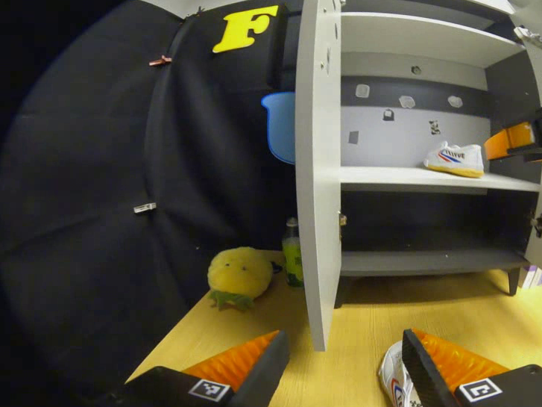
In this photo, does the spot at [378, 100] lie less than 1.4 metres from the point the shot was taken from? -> Yes
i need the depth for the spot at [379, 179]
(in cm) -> 39.6 centimetres
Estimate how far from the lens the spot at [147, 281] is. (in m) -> 0.791 metres
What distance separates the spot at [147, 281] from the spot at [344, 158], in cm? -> 86.1 centimetres
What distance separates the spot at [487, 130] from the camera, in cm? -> 48.2 centimetres
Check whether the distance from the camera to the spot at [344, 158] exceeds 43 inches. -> No
